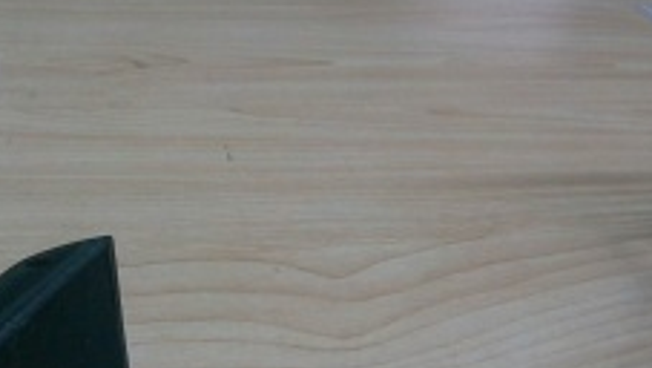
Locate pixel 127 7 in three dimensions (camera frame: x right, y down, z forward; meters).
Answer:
(-0.111, -0.098, 0.367)

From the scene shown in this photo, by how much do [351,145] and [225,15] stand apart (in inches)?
5.95

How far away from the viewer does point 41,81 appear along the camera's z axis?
28.4 centimetres

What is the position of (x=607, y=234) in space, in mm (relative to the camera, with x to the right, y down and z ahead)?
(106, 19, 228)

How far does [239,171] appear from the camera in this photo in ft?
0.79

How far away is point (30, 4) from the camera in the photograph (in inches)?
14.05

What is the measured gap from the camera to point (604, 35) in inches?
16.42

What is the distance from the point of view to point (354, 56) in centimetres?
34.2

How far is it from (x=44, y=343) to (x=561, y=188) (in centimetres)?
22.2

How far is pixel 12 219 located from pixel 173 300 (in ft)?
0.21

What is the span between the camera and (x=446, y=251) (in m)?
0.21

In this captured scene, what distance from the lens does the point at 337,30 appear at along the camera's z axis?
0.37m

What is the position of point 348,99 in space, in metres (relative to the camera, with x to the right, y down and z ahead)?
(0.011, -0.039, 0.300)

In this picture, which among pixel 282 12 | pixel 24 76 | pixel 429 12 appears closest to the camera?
pixel 24 76

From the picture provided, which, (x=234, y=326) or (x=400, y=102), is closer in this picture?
(x=234, y=326)

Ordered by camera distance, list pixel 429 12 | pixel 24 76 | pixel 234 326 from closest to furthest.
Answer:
pixel 234 326
pixel 24 76
pixel 429 12

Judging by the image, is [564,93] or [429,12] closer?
[564,93]

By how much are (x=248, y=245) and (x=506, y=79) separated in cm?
19.8

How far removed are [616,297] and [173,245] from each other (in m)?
0.14

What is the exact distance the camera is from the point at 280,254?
20.2 cm

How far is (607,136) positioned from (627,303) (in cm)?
12.2

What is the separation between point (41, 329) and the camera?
0.07m
